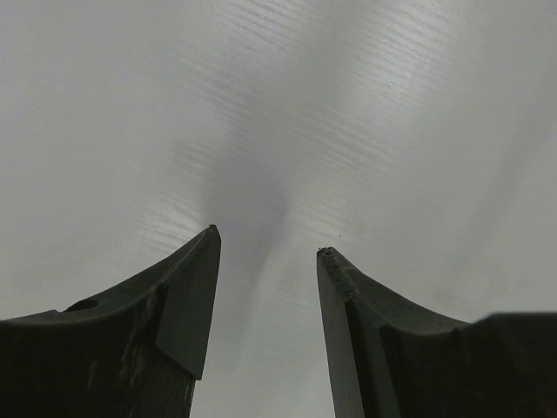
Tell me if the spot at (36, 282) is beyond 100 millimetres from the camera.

Yes.

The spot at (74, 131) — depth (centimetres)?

Approximately 17.3 centimetres.

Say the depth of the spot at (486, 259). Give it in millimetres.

Approximately 217 millimetres.

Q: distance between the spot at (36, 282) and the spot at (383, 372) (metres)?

Approximately 0.204 metres.

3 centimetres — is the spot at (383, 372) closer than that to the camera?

No.

